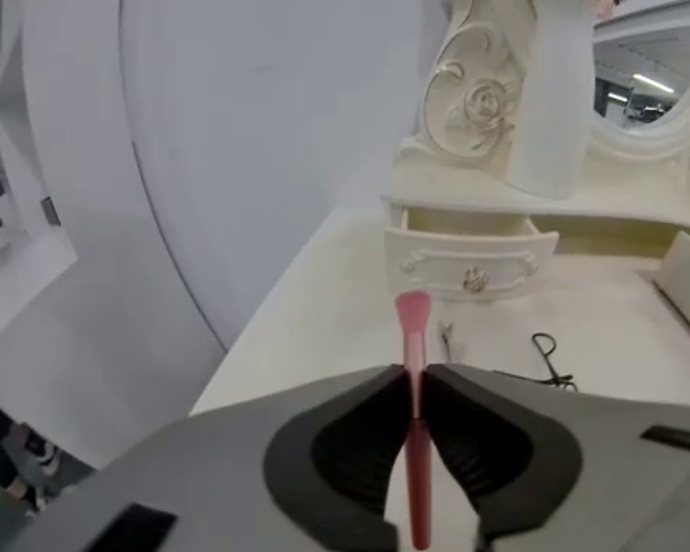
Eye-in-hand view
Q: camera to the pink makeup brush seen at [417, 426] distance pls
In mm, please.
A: The camera is 106 mm from the pink makeup brush seen at [417, 426].
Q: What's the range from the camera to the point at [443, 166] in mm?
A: Close to 318 mm.
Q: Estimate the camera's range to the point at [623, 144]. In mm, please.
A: I'd estimate 187 mm.
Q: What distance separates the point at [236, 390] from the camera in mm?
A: About 202 mm.
